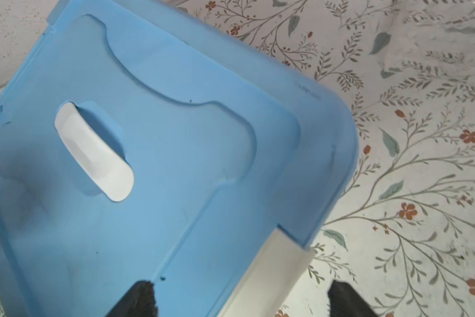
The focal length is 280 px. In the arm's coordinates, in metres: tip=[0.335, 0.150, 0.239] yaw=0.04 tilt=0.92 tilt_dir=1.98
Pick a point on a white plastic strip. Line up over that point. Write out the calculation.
White plastic strip: pixel (270, 276)
Spot straight below the gripper: (284, 283)
Offset right in the picture: about -0.007 m
Offset up in the picture: about 0.003 m
Picture right, in the arm's axes = (cos(yaw), sin(yaw)) = (cos(0.04), sin(0.04)) = (0.999, 0.040)
Picture up, in the arm's axes = (-sin(yaw), cos(yaw)) = (-0.040, 0.999)
Move = offset right * picture right + offset up * picture up = -0.007 * (0.999, 0.040) + 0.003 * (-0.040, 0.999) = (-0.007, 0.003) m
New position = tip + move = (0.335, 0.150) + (-0.007, 0.003) = (0.328, 0.153) m
Distance to move = sqrt((-0.007)^2 + 0.003^2) = 0.008 m
Lined up before moving (within 0.02 m)? 0.008 < 0.02, so yes
